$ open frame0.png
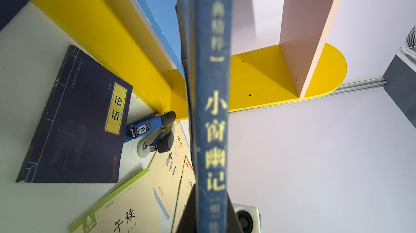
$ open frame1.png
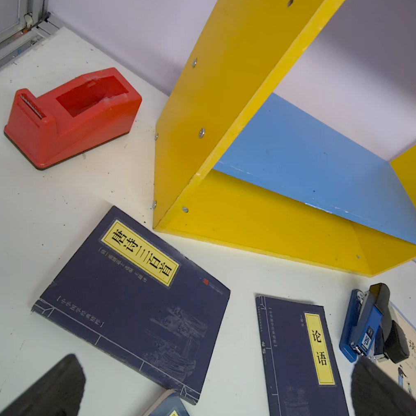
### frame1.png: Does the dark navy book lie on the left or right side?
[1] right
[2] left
2

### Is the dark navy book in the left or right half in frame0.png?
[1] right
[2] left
2

